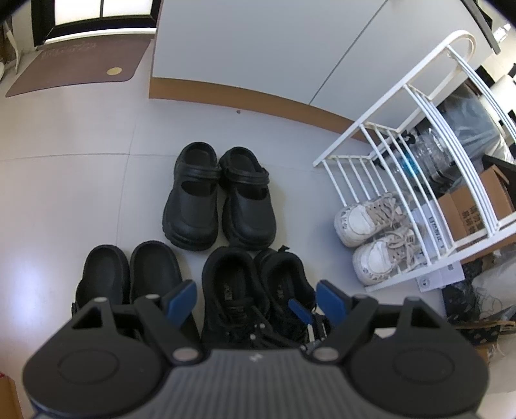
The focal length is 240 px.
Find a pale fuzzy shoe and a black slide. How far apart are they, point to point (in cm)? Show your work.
Pale fuzzy shoe: at (357, 221), depth ≈ 53.9 cm
Black slide: at (248, 214), depth ≈ 46.9 cm
Difference in the image plane ≈ 26.3 cm
Depth difference = 53.9 − 46.9 = 7.0 cm
Total distance = √(difference in the image plane² + depth difference²) = √(26.3² + 7.0²) = 27.2 cm
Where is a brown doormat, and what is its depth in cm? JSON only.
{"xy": [110, 57], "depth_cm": 60.1}
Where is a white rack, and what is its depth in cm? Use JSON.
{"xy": [370, 173], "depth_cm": 79.9}
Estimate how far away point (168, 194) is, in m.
0.50
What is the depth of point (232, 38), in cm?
44.1
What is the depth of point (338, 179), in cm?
71.6
